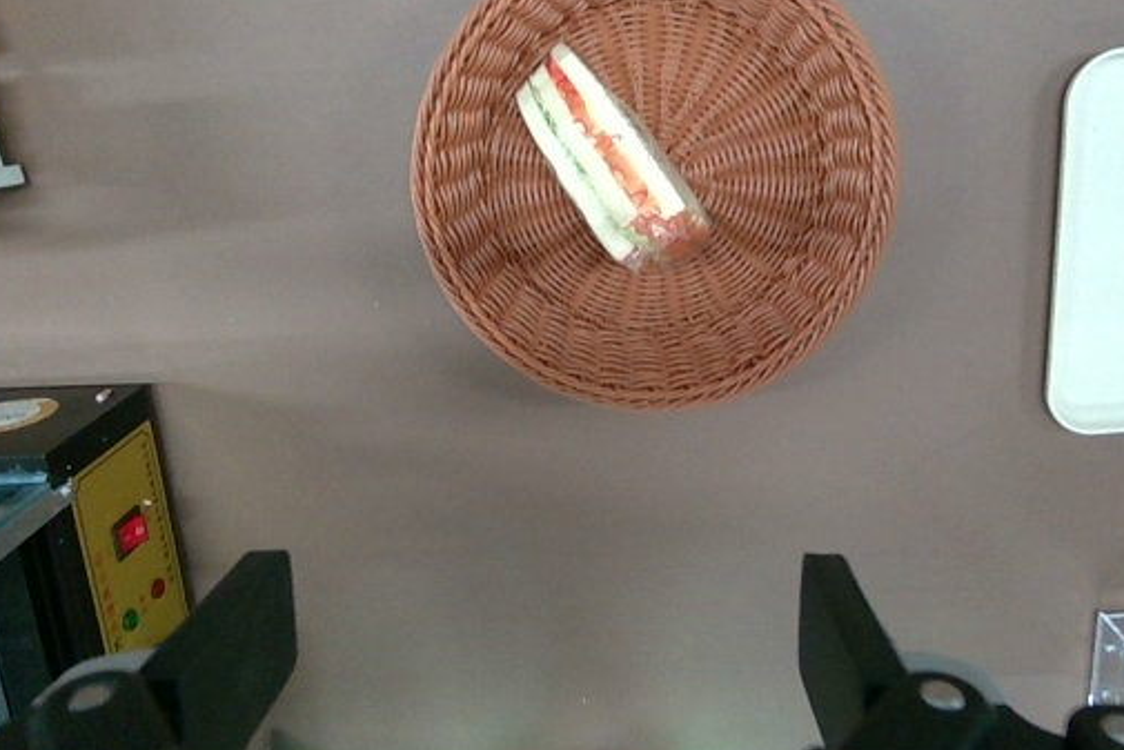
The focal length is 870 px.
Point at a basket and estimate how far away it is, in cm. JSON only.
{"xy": [791, 303], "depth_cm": 55.9}
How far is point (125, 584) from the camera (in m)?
0.578
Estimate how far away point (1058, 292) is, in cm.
58.9
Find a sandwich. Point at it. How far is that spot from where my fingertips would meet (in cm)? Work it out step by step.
Where the fingertips would meet: pixel (554, 566), depth ≈ 16.3 cm
Sandwich: pixel (608, 159), depth ≈ 47.2 cm
Ahead = object depth - fingertip depth = 47.2 - 16.3 = 30.9 cm
Right of the fingertips ≈ 0.7 cm
Down from the fingertips ≈ -12.4 cm
Straight-line distance = √(ahead² + right² + down²) = √(30.9² + 0.7² + (-12.4)²) = 33.3 cm
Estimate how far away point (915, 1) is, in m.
0.544
